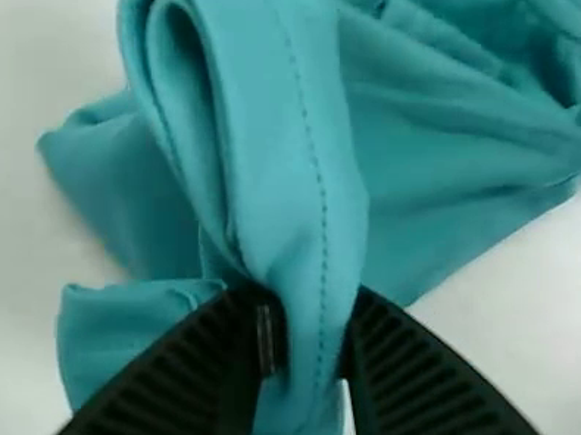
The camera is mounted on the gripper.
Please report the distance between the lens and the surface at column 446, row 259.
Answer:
Roughly 22 cm.
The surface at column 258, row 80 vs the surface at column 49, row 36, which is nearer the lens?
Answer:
The surface at column 258, row 80.
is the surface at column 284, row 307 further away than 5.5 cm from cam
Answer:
Yes.
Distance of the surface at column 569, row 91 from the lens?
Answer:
Roughly 20 cm.
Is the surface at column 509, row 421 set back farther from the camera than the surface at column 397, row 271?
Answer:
No.
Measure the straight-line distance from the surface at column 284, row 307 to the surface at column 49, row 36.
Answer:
Roughly 15 cm.
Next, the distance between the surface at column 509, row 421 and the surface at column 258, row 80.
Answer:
Roughly 7 cm.
